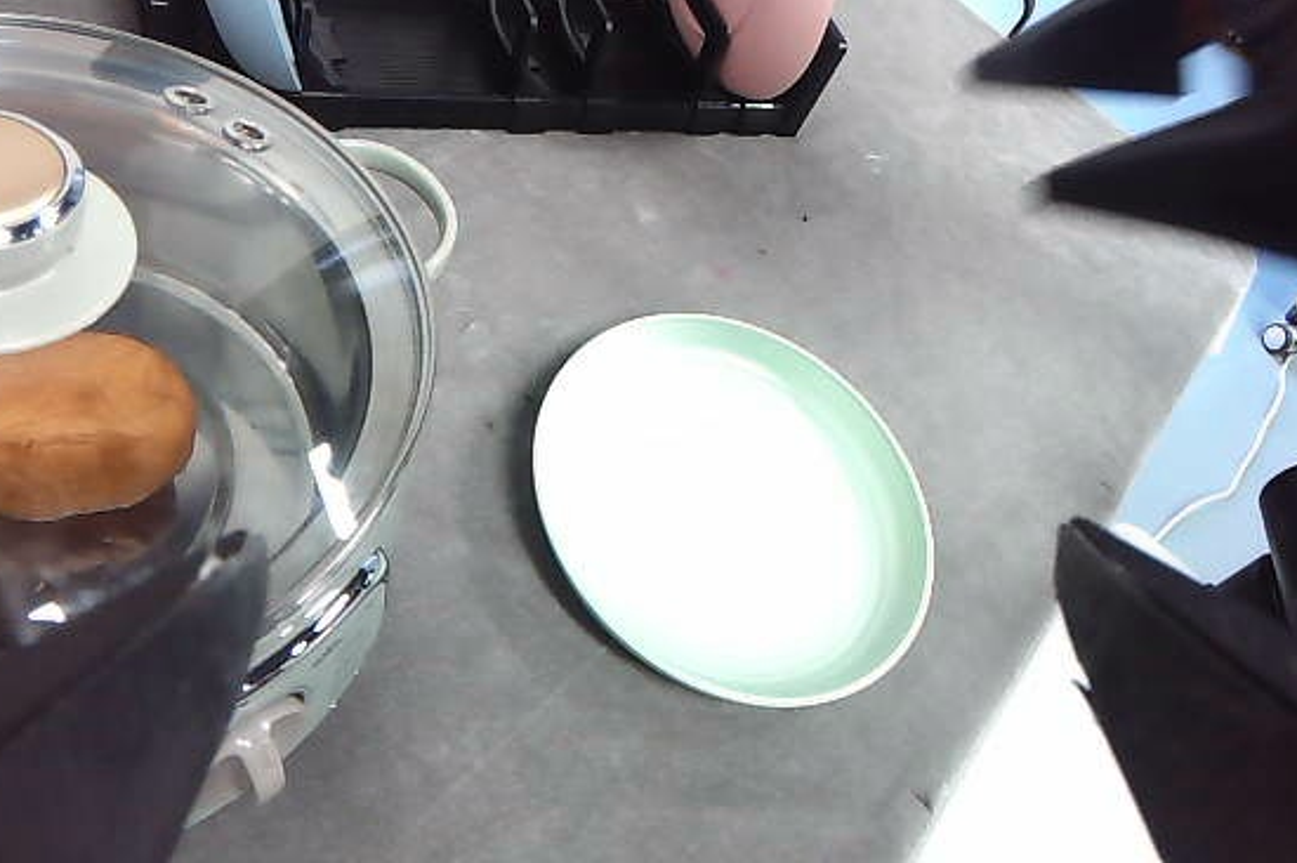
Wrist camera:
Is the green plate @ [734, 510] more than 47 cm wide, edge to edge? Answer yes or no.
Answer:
No.
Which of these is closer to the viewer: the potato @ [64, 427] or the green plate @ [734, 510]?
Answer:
I'd say the potato.
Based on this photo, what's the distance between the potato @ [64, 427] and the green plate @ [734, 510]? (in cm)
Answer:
Best guess: 29.9 cm.
